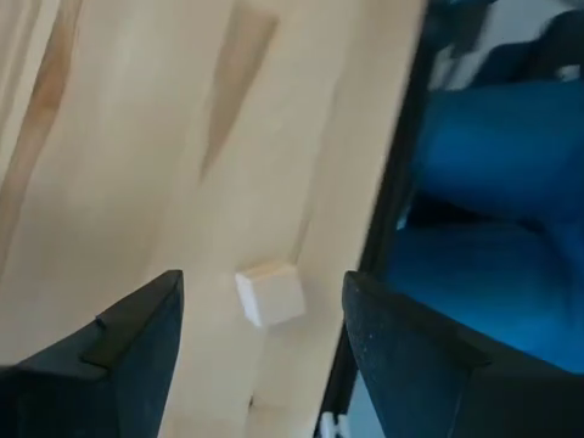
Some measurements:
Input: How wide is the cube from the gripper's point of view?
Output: around 1.6 inches
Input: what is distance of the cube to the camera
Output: around 9.6 inches
